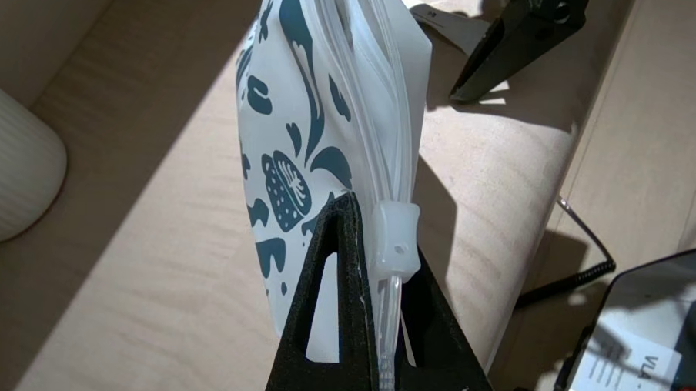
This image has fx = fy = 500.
the surface at column 684, row 258 depth estimate - 0.66 m
depth reading for the surface at column 224, row 231 - 0.27 m
the surface at column 597, row 1 camera range - 0.29 m
the surface at column 15, row 63 depth estimate - 0.35 m
the surface at column 614, row 89 range from camera - 1.09 m
the surface at column 188, row 85 rearward offset from the surface at column 162, row 379 - 0.10 m
est. distance the surface at column 684, row 258 to the surface at column 597, row 1 - 0.50 m
